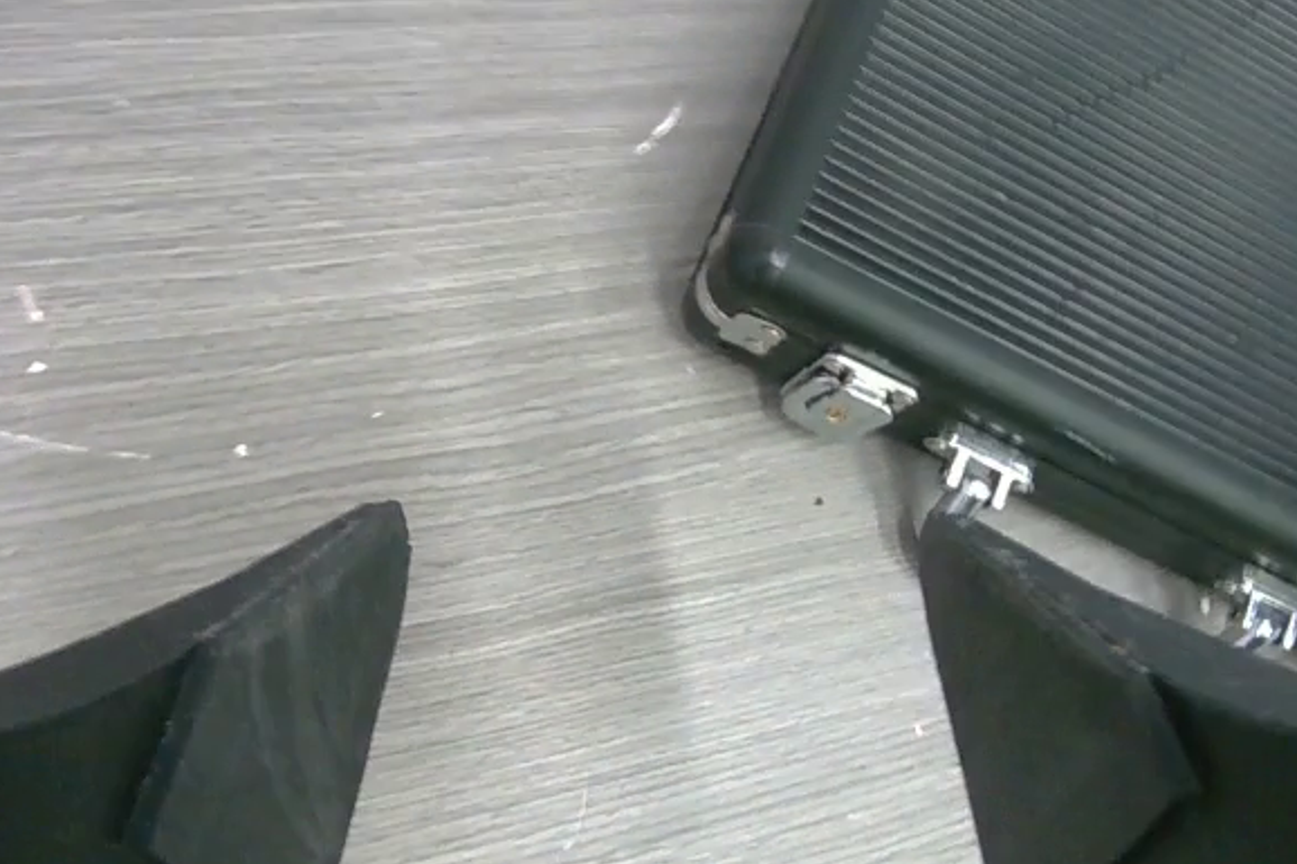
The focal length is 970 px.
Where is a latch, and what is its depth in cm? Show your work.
Location: (842, 396)
Edge pixels: (794, 375), (889, 424)
Size in pixels = √((889 − 794)² + (424 − 375)²) = 107 px
True size ≈ 3.0 cm
Depth = focal length × true size / size in pixels = 970 × 3.0 / 107 = 27.2 cm
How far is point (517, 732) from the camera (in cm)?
26.2
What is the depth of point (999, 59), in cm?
27.4
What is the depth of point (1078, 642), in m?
0.094
